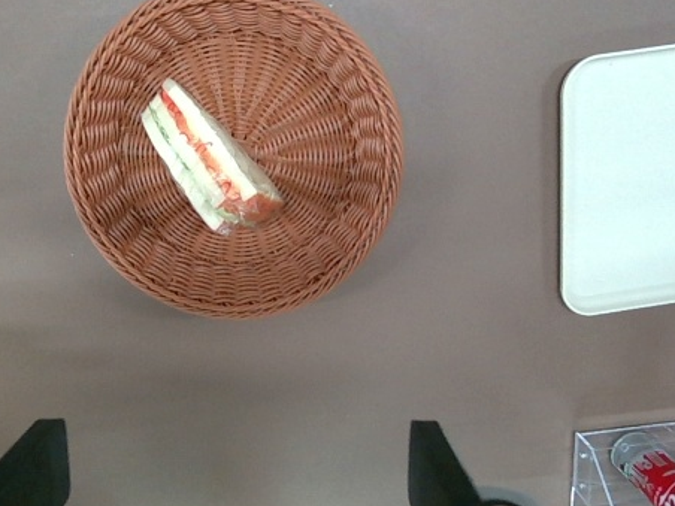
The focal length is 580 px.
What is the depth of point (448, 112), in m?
0.55
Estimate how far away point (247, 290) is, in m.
0.56
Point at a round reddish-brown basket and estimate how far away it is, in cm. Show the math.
Pixel: (274, 64)
Edges: (113, 29), (353, 269)
Size in pixels = sqrt((353 - 113)^2 + (269 - 29)^2) = 339 px
Actual size ≈ 28.9 cm
Depth = focal length * actual size / size in pixels = 580 * 28.9 / 339 = 49.4 cm
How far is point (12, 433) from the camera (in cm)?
63.2
